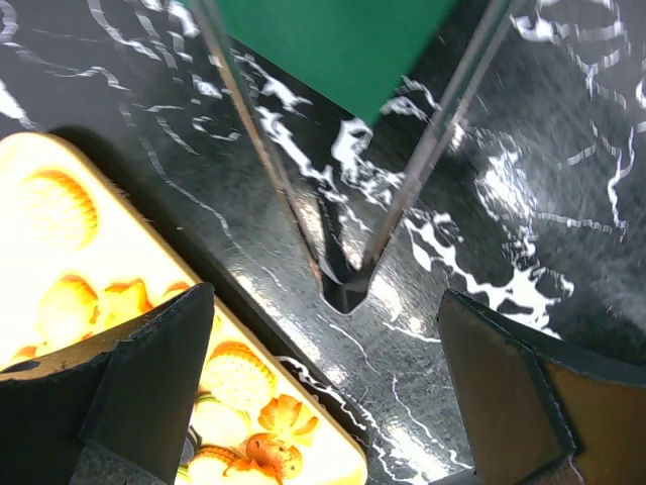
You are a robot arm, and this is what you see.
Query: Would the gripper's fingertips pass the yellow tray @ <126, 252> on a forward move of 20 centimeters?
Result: yes
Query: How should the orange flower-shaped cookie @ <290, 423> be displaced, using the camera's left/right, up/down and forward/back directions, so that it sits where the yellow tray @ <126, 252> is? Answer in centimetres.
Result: left by 9.8 centimeters; up by 11.2 centimeters; back by 1.8 centimeters
